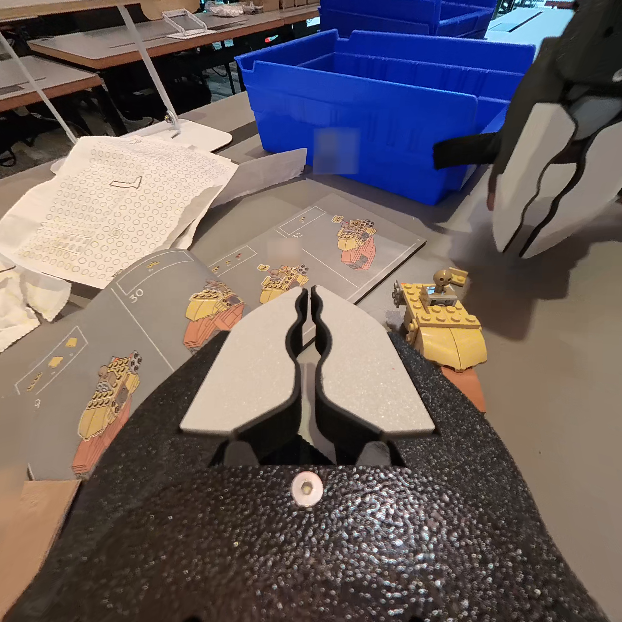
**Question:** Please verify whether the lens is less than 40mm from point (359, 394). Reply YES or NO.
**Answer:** NO

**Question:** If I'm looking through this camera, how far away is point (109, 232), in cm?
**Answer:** 24.2cm

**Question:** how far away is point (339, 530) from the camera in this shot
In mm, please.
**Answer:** 44mm

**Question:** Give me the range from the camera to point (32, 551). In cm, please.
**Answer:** 12.7cm

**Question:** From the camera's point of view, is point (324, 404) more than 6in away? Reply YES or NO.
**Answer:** NO

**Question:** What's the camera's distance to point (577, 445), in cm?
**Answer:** 15.2cm

